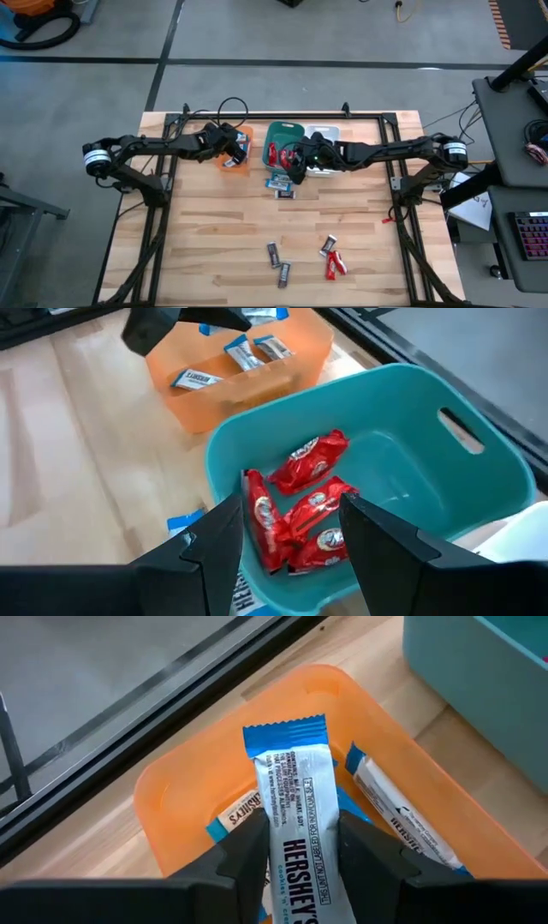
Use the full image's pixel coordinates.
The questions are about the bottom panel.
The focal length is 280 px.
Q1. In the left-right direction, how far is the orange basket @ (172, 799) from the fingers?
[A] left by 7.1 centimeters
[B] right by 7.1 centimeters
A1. [A]

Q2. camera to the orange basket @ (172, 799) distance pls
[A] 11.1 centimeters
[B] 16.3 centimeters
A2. [B]

